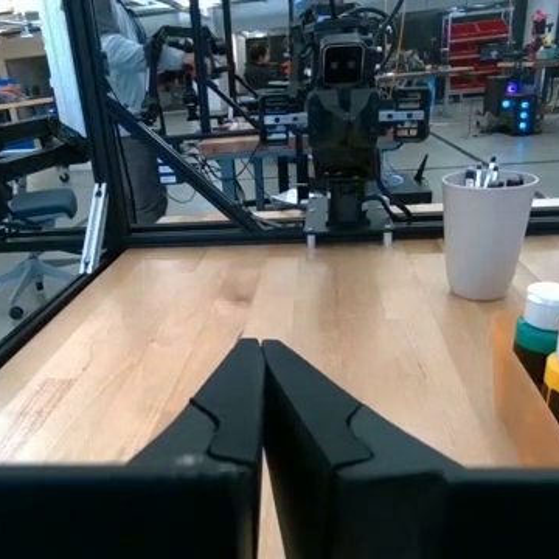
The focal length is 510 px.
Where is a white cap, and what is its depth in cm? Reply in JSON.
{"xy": [552, 297], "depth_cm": 30.6}
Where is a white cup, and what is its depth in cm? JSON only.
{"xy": [486, 211], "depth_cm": 47.9}
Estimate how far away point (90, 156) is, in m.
0.769
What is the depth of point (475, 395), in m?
0.385
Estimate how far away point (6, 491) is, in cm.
3.4
